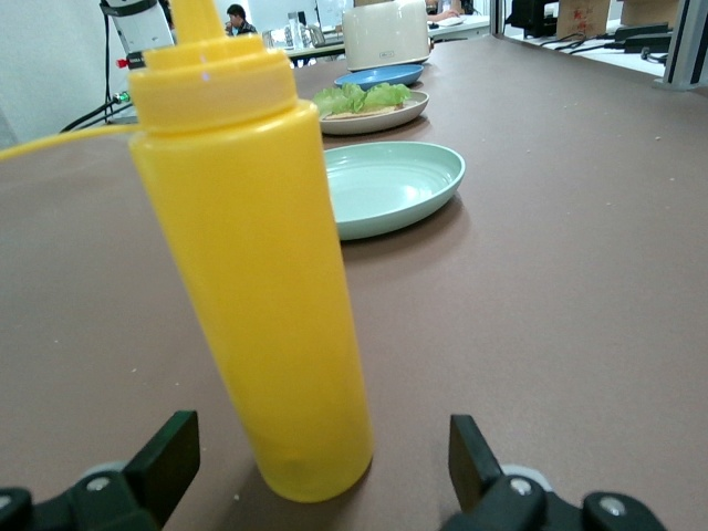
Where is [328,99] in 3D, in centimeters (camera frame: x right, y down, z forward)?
(-4.4, -26.1, 66.1)

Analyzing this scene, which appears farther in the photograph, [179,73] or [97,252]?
[97,252]

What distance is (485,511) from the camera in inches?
3.71

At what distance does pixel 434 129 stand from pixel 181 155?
0.53m

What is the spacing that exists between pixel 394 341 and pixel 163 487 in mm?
131

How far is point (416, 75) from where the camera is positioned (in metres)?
0.90

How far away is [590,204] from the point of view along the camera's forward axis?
0.32 meters

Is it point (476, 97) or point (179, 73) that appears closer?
point (179, 73)

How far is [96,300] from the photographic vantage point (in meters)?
0.31

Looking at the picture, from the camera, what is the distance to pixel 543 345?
0.21 meters

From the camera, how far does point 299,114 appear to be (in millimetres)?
96

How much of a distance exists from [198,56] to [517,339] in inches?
7.35

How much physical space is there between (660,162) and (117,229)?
51.5 cm

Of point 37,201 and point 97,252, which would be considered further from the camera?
point 37,201

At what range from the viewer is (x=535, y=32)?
1280 millimetres

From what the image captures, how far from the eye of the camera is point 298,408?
0.12 m

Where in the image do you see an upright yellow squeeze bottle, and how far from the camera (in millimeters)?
(260,266), 99 millimeters

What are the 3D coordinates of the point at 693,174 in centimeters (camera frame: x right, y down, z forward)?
(27.2, -7.5, 34.3)
